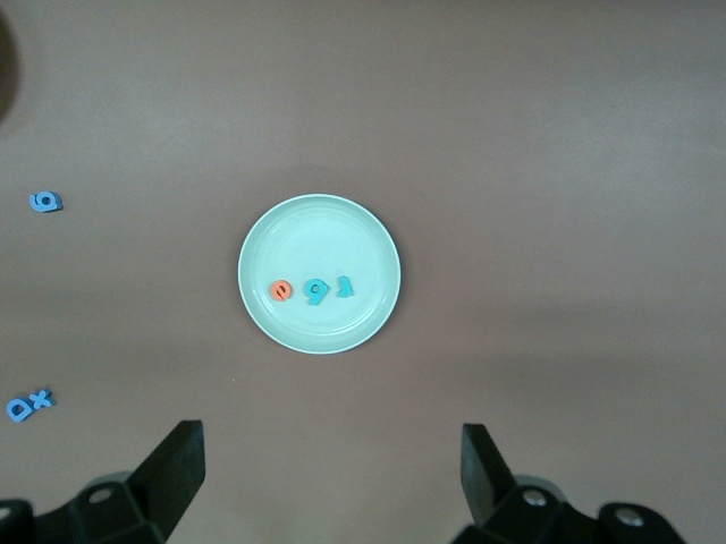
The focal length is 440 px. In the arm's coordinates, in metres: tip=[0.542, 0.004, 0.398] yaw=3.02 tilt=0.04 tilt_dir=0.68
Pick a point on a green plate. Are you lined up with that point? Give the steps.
Green plate: at (318, 232)
Spot straight below the gripper: (362, 276)
Offset right in the image ≈ -0.054 m
Offset up in the image ≈ 0.056 m
Image right, in the arm's axes = (cos(yaw), sin(yaw)) = (cos(3.02), sin(3.02)) = (-0.993, 0.121)
Image up, in the arm's axes = (-sin(yaw), cos(yaw)) = (-0.121, -0.993)
Move = offset right · image right + offset up · image up = -0.054 · (-0.993, 0.121) + 0.056 · (-0.121, -0.993) = (0.047, -0.062) m
Goal = tip + move = (0.542, 0.004) + (0.047, -0.062) = (0.589, -0.058) m
Distance to move = √(0.047² + (-0.062)²) = 0.078 m
Lined up (within 0.02 m)? 0.078 ≥ 0.02, so no
